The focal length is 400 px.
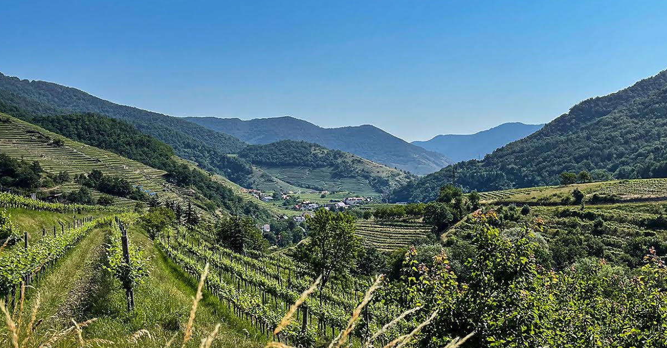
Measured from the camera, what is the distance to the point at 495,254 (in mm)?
7481

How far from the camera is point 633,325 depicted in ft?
25.8

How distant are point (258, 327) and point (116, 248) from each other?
6.72 metres

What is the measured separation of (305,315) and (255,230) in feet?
200

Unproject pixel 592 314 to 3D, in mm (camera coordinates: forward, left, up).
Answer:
(9811, -6394, -3459)

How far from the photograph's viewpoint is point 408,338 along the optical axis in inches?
81.6

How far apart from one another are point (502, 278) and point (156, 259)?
2436 cm

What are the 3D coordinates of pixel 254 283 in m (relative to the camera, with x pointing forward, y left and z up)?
(29.90, 5.72, -8.03)

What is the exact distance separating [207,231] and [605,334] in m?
73.5

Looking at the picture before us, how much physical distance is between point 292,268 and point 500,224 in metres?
41.8

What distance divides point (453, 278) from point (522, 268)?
4.52ft

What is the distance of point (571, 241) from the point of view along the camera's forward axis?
62.4 meters

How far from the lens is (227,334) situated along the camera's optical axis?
29.4 ft

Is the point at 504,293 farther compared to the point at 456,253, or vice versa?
the point at 456,253

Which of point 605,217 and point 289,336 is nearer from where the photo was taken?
point 289,336

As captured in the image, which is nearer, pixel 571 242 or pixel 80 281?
pixel 80 281

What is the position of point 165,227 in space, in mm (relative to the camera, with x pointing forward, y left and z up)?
(49555, 20213, -6442)

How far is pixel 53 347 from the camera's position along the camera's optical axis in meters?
5.48

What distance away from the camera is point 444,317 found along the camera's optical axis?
7312 millimetres

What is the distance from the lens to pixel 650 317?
782 centimetres

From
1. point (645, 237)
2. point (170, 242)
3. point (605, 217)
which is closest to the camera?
point (170, 242)

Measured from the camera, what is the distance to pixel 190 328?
5.07 ft

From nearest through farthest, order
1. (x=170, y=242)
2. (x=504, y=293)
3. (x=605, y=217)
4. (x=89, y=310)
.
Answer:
1. (x=504, y=293)
2. (x=89, y=310)
3. (x=170, y=242)
4. (x=605, y=217)
